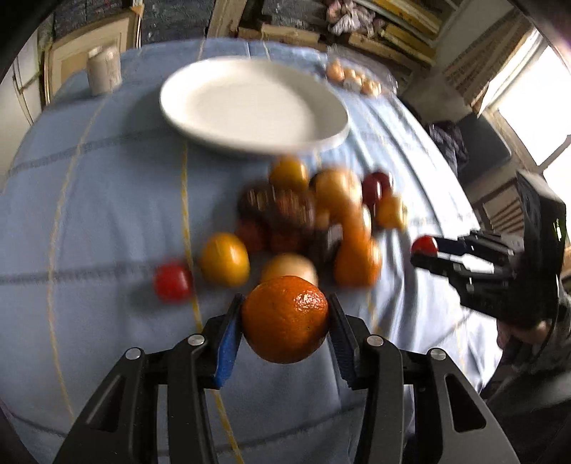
From the viewpoint of this photo, the spot at pixel [252, 110] is 25.0 cm away.
Measured from the camera, the closer of the spot at pixel [245, 63] and the spot at pixel [462, 165] is the spot at pixel [245, 63].
Looking at the spot at pixel [323, 324] and the spot at pixel [178, 259], the one further back is the spot at pixel [178, 259].
Looking through the camera, the spot at pixel [328, 395] is about 15.3 cm away.
Measured from the camera, the spot at pixel [278, 319] is 9.2 cm away.
